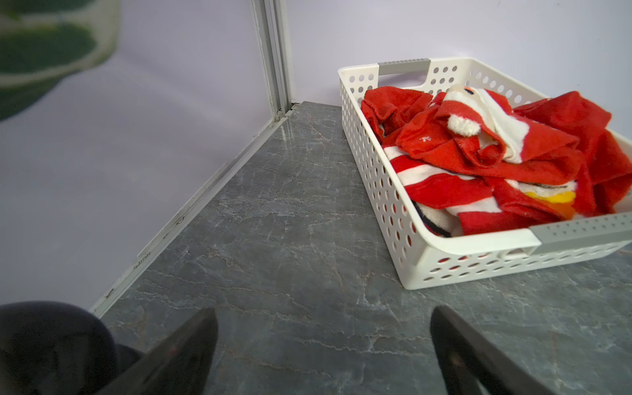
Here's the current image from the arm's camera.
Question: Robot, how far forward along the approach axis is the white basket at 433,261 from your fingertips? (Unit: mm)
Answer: 53 mm

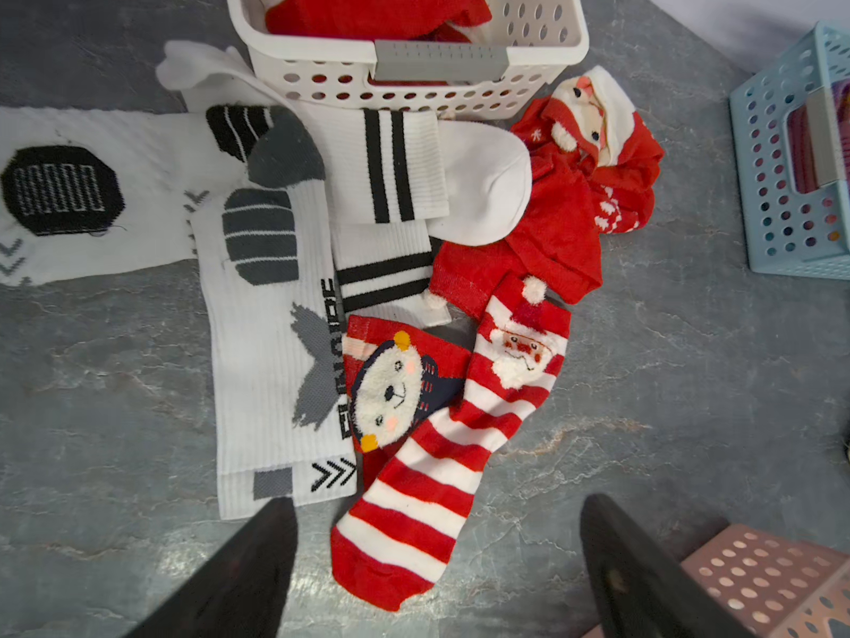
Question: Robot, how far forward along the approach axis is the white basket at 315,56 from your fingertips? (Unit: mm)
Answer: 146 mm

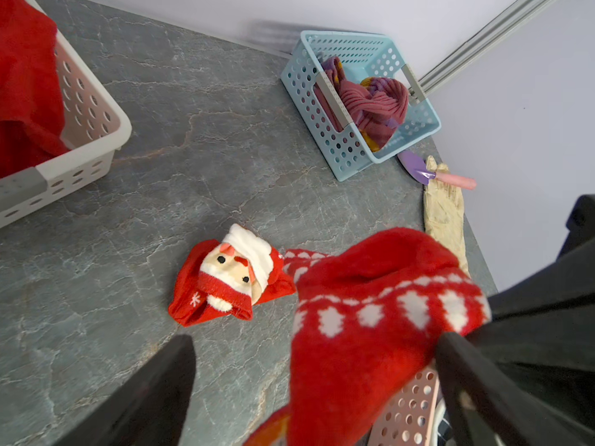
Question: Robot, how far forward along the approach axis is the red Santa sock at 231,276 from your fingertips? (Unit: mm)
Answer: 140 mm

